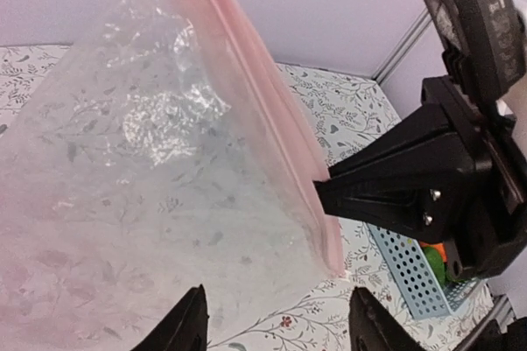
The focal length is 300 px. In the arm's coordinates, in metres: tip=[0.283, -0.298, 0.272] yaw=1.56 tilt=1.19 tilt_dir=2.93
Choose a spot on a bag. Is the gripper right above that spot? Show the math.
Bag: at (149, 163)
Where the gripper would land: (176, 335)
Gap right in the image ≈ -0.075 m
Gap up in the image ≈ 0.220 m
Image right, in the arm's axes = (cos(yaw), sin(yaw)) = (cos(1.56), sin(1.56)) = (0.011, 1.000)
Image up, in the arm's axes = (-sin(yaw), cos(yaw)) = (-1.000, 0.011)
Move = gap right × image right + gap up × image up = -0.075 × (0.011, 1.000) + 0.220 × (-1.000, 0.011) = (-0.221, -0.073) m
New position = tip + move = (0.283, -0.298) + (-0.221, -0.073) = (0.062, -0.371) m
Distance to move = √((-0.221)² + (-0.073)²) = 0.233 m
Lined up (within 0.02 m)? 0.233 ≥ 0.02, so no
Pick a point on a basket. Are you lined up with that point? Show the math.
Basket: at (403, 268)
Where the gripper would land: (176, 335)
Gap right in the image ≈ 0.328 m
Gap up in the image ≈ 0.110 m
Image right, in the arm's axes = (cos(yaw), sin(yaw)) = (cos(1.56), sin(1.56)) = (0.011, 1.000)
Image up, in the arm's axes = (-sin(yaw), cos(yaw)) = (-1.000, 0.011)
Move = gap right × image right + gap up × image up = 0.328 × (0.011, 1.000) + 0.110 × (-1.000, 0.011) = (-0.106, 0.329) m
New position = tip + move = (0.283, -0.298) + (-0.106, 0.329) = (0.177, 0.031) m
Distance to move = √((-0.106)² + 0.329²) = 0.346 m
Lined up (within 0.02 m)? 0.346 ≥ 0.02, so no
